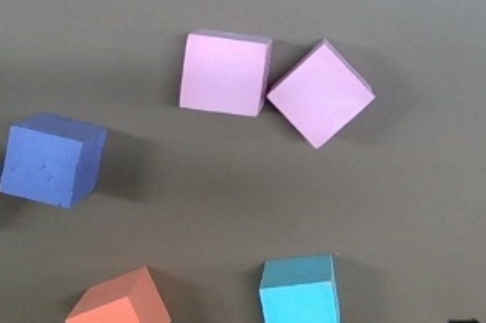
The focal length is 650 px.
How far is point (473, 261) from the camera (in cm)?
58.8
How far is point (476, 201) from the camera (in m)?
0.579
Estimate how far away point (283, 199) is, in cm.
58.6
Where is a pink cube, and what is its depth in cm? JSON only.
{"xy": [323, 91], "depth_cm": 50.9}
